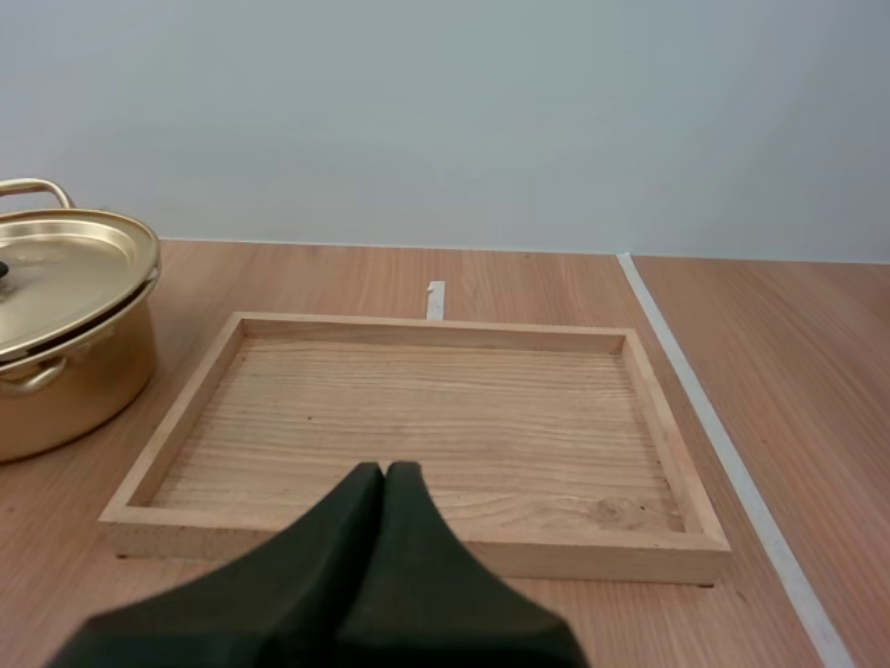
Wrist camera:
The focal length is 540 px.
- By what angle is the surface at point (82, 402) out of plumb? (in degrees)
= 14
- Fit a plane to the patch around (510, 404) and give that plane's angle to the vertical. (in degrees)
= 89
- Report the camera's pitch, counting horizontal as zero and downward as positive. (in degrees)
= 35
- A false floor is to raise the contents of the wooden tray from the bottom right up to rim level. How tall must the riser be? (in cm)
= 1.6
